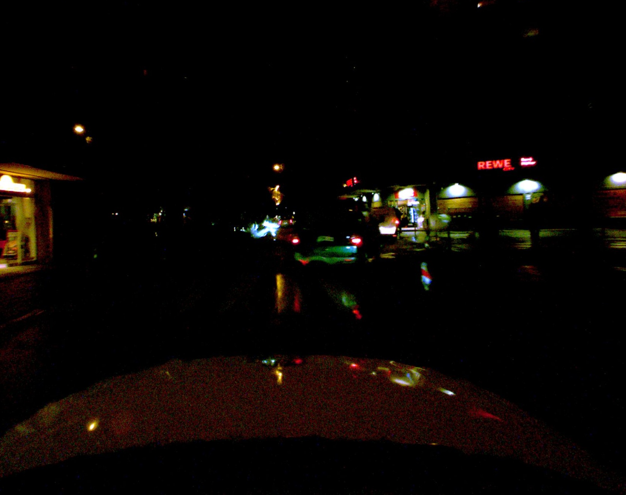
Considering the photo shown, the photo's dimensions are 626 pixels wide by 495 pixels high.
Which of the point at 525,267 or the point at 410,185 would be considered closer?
the point at 525,267

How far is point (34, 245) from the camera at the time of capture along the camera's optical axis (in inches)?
451

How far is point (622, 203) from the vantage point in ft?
80.5

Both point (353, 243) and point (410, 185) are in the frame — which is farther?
point (410, 185)

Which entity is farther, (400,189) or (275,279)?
(400,189)

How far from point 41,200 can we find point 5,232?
5.01 feet

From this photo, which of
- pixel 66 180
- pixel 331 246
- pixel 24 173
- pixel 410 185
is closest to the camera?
pixel 331 246

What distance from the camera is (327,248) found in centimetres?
945

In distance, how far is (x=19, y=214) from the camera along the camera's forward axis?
10788mm

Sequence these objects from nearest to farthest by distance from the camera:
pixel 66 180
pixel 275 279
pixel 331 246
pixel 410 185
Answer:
pixel 275 279, pixel 331 246, pixel 66 180, pixel 410 185

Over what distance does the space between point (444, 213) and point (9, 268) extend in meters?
26.8

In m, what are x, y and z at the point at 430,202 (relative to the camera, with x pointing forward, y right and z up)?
(28.03, 8.59, 3.34)

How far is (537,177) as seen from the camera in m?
24.5

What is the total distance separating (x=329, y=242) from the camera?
945 cm

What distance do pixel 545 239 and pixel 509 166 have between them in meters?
9.94

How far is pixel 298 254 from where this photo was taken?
964cm

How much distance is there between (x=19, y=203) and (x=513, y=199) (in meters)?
27.9

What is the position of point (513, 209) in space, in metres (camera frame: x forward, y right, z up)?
(26.40, 13.54, 2.63)

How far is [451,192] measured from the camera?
90.3ft

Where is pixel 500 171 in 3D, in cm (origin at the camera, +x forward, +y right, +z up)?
(2650, 1281, 523)

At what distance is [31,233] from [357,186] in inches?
925

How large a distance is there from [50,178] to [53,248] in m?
2.41

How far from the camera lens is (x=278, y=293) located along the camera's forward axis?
24.1 ft
